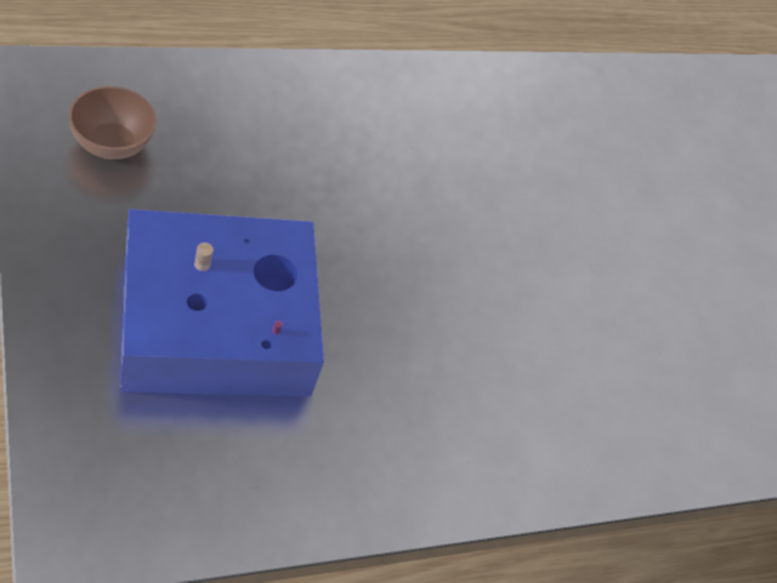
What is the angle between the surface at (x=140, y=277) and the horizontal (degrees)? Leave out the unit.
0
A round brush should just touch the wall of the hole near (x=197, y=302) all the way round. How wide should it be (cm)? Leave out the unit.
2.0
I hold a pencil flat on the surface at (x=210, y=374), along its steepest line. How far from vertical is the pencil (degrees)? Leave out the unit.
0
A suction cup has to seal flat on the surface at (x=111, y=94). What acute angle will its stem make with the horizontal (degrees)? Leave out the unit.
14
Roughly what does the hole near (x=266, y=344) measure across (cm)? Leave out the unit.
1.0
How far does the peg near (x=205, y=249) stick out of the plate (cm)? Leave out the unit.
2.5
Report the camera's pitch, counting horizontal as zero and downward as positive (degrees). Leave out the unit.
53
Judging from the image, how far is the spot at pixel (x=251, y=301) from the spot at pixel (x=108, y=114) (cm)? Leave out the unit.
31.2
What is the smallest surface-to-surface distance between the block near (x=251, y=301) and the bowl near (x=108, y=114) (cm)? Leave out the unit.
9.8
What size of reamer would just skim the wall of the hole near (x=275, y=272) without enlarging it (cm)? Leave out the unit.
4.3
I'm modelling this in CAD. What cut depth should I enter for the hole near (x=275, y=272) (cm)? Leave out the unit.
3.8
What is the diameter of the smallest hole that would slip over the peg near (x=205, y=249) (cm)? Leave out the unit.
1.4
